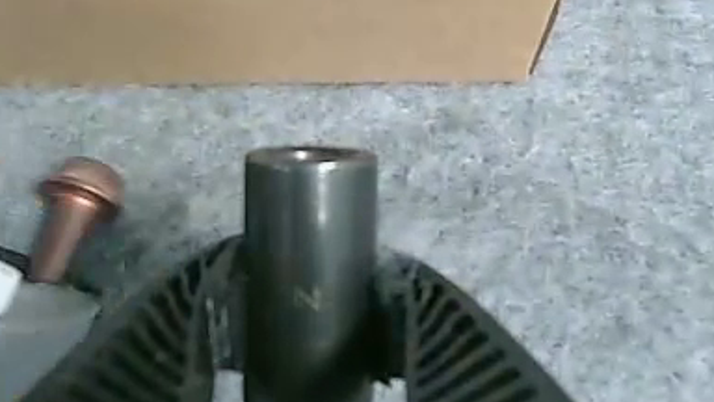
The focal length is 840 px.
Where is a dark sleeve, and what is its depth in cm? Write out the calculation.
Position in the image: (309, 272)
Opposite edges: (245, 286), (375, 284)
Size in the image = √((375 - 245)² + (286 - 284)²) = 130 px
Real size ≈ 1.9 cm
Distance from the camera = focal length × real size / size in the image = 840 × 1.9 / 130 = 12.3 cm
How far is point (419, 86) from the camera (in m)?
0.242
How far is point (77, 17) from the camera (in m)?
0.215
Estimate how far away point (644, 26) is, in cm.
26.3
